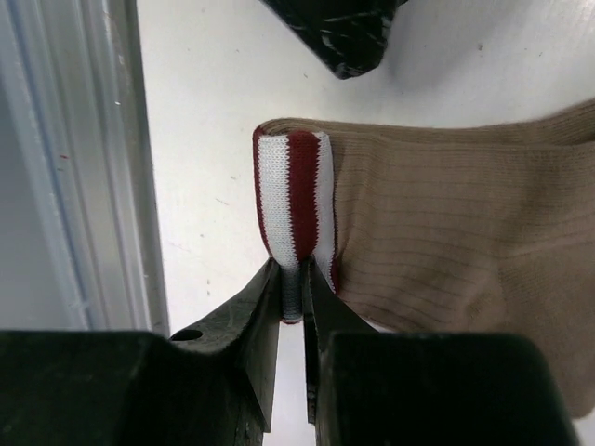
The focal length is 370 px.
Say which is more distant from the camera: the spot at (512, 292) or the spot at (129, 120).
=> spot at (129, 120)
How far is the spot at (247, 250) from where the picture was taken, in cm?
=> 17.9
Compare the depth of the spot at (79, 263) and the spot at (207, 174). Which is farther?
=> spot at (79, 263)
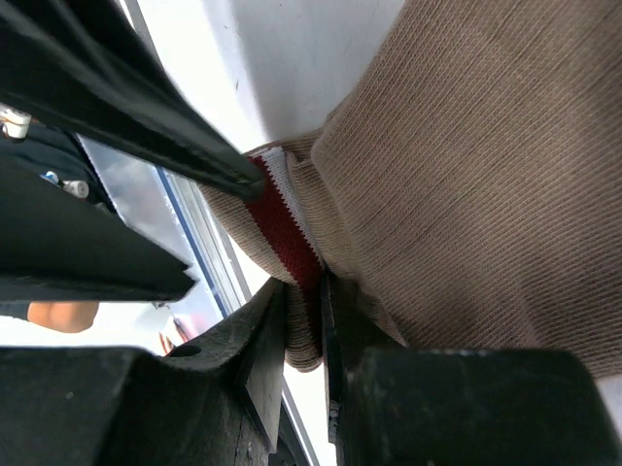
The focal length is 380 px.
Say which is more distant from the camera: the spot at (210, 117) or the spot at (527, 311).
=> spot at (210, 117)
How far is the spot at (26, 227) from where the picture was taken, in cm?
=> 8.6
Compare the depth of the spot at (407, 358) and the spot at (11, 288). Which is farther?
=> spot at (11, 288)
